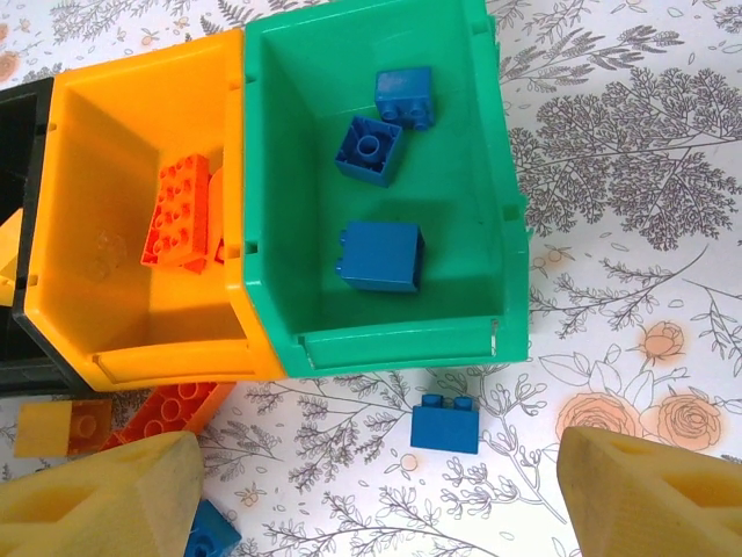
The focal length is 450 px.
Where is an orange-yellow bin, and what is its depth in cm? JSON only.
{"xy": [135, 325], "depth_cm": 28.2}
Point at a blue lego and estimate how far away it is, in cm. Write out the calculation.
Location: (442, 428)
Endpoints: (412, 420), (477, 426)
Span in pixels = √((477 - 412)² + (426 - 420)²) = 65 px
Real span ≈ 3.1 cm
Depth = focal length · real span / span in pixels = 450 · 3.1 / 65 = 21.5 cm
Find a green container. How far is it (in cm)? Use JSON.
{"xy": [313, 58], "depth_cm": 24.5}
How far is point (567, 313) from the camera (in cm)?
23.9
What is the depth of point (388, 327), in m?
0.214
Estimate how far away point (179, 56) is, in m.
0.239
